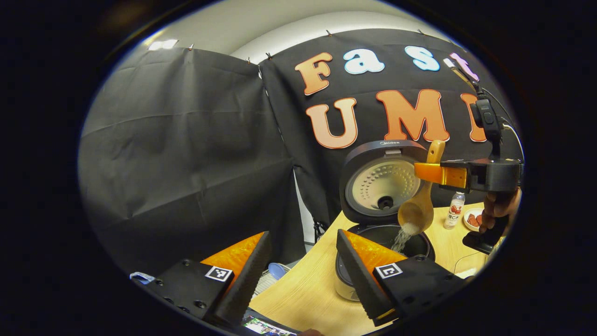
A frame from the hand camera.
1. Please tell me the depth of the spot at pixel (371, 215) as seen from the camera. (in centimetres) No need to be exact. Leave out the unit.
35
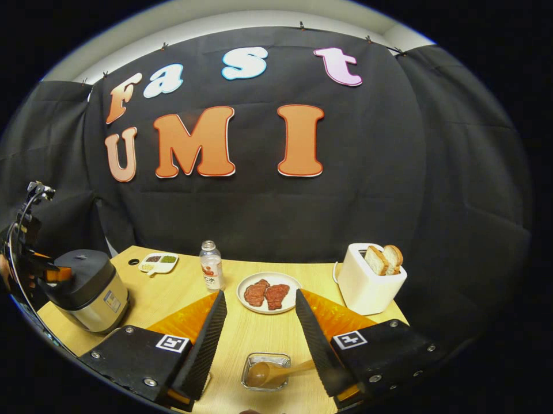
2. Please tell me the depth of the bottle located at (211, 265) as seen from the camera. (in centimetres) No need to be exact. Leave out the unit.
48
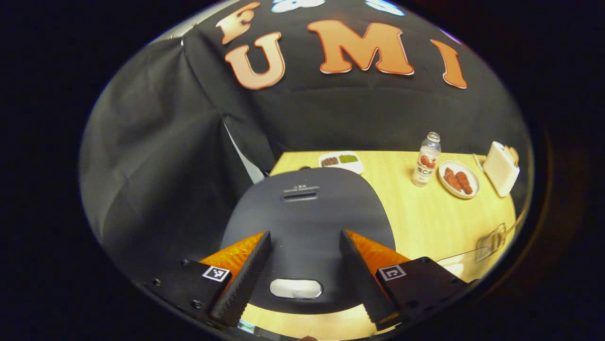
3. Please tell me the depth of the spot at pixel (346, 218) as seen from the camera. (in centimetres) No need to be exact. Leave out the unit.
17
